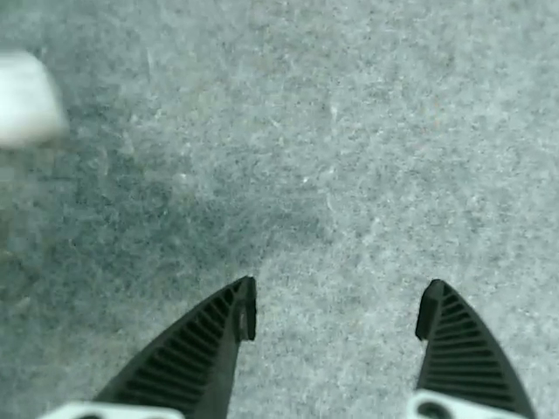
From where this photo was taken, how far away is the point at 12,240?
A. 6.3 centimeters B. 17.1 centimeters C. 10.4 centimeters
B.
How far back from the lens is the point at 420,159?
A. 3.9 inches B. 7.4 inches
B.
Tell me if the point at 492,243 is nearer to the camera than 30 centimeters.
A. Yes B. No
A.
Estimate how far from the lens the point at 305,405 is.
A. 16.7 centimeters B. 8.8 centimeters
A.
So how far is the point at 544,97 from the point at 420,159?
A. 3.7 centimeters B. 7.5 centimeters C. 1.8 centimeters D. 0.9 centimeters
B.
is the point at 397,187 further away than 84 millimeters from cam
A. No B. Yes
B.
